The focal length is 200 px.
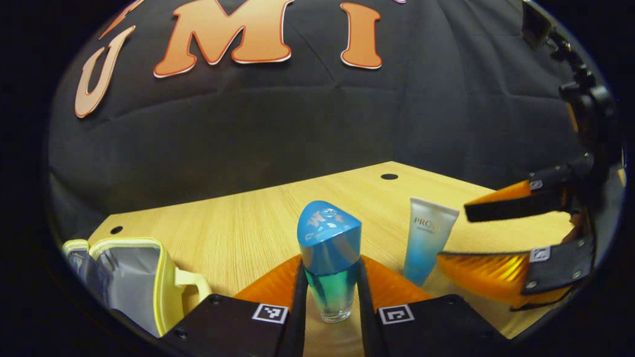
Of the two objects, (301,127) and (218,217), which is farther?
(301,127)

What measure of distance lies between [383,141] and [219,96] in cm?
59.6

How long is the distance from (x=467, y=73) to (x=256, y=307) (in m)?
0.74

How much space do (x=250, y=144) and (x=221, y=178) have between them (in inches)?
5.72

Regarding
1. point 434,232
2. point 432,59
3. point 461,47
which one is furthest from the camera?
point 432,59

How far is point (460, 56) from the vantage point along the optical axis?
1.239 ft

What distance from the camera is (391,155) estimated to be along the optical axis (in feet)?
2.48

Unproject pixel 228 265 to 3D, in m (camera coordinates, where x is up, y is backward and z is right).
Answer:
(-0.164, -0.273, -0.151)

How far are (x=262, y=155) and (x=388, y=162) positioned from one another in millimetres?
492

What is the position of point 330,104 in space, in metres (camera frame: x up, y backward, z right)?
(0.259, -0.558, 0.036)

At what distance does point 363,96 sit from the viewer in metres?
0.59

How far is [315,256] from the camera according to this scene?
10.6 cm

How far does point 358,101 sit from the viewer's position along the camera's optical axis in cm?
59.5

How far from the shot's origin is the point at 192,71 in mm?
358

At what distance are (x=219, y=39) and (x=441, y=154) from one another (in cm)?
79.7

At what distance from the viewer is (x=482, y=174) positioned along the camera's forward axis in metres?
0.53

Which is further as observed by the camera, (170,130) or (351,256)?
(170,130)

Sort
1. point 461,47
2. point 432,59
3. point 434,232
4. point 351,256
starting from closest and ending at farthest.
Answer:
point 351,256
point 434,232
point 461,47
point 432,59

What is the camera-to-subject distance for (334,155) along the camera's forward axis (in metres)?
0.64

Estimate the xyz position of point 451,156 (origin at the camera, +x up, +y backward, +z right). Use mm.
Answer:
(80, -543, 451)

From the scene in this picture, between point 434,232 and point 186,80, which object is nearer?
point 434,232

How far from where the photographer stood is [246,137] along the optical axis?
507 mm

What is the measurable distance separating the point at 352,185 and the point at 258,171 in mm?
282
